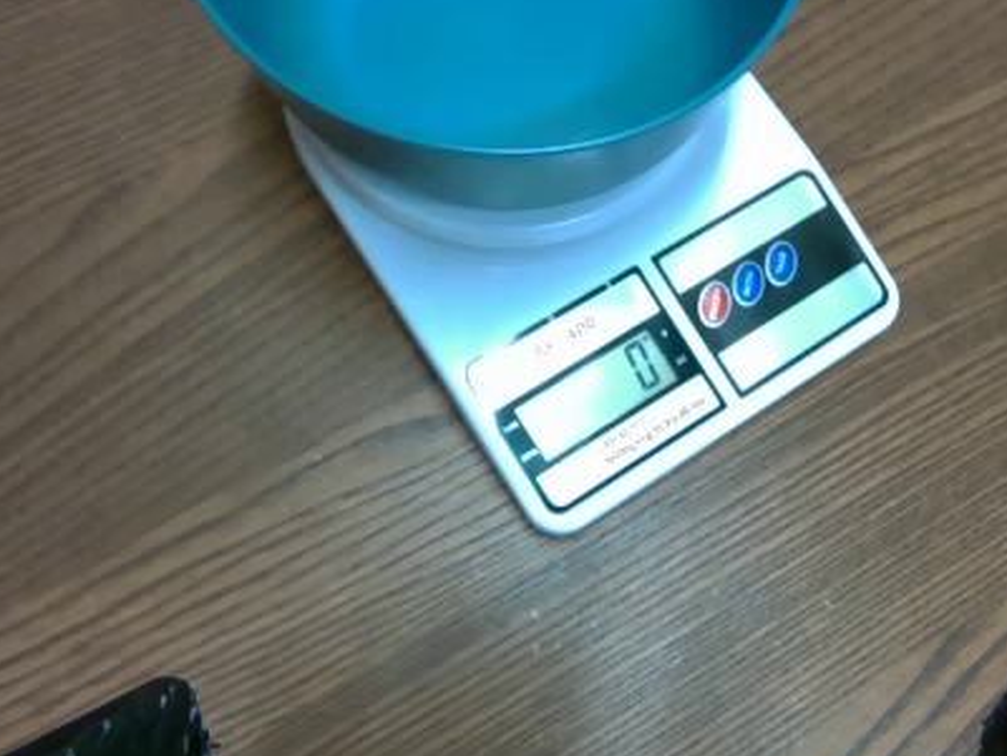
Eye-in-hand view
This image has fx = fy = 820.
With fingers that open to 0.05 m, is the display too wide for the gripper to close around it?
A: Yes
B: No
B
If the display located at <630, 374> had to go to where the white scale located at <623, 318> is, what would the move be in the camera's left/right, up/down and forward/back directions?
0.002 m left, 0.018 m up, 0.002 m forward
